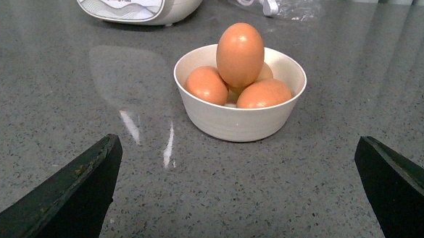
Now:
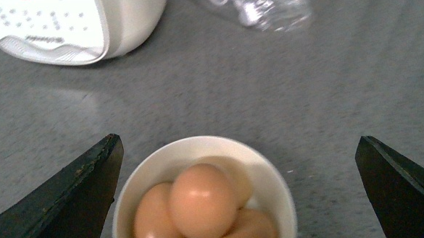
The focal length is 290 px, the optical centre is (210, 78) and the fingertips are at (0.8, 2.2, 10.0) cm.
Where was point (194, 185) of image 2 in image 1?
[234, 35]
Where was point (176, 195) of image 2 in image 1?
[220, 47]
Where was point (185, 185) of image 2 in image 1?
[227, 38]
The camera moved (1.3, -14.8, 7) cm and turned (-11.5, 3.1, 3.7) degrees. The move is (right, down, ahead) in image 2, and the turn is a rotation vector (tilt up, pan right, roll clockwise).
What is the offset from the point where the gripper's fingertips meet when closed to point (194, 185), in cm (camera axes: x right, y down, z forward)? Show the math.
In image 1: (234, 35)
Lens distortion: small
With the camera's turn undone = (234, 35) rotated by (11.5, -3.1, -3.7) degrees = (214, -28)
Parallax in y = -28 - 185 = -213 px
Pixels from centre = -28 - 78 = -106 px
Depth = (focal length * move down - pixels from centre * move ahead) / parallax = (290 * (-14.8) - (-106) * 7) / (-213) = (-4292 - (-742)) / (-213) = -3550 / (-213) = 16.7 cm
Right of the camera = (x - centre x) * depth / focal length = (194 - 210) * 16.7 / 290 = -0.9 cm
Down from the camera = (y - centre y) * depth / focal length = (185 - 78) * 16.7 / 290 = 6.2 cm
Offset = (right, down, depth) - fingertips = (-0.9, 6.2, 16.7) - (0.8, 2.2, 10.0) = (-1.7, 4.0, 6.7) cm
Would the fingertips close on that exact spot? no
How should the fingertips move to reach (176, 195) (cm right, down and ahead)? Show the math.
In image 1: (220, 47)
Lens distortion: small
With the camera's turn undone = (220, 47) rotated by (11.5, -3.1, -3.7) degrees = (200, -14)
Parallax in y = -14 - 195 = -209 px
Pixels from centre = -14 - 78 = -92 px
Depth = (focal length * move down - pixels from centre * move ahead) / parallax = (290 * (-14.8) - (-92) * 7) / (-209) = (-4292 - (-644)) / (-209) = -3648 / (-209) = 17.5 cm
Right of the camera = (x - centre x) * depth / focal length = (176 - 210) * 17.5 / 290 = -2.1 cm
Down from the camera = (y - centre y) * depth / focal length = (195 - 78) * 17.5 / 290 = 7.1 cm
Offset = (right, down, depth) - fingertips = (-2.1, 7.1, 17.5) - (0.8, 2.2, 10.0) = (-2.9, 4.9, 7.5) cm
Would the fingertips close on that exact spot? no
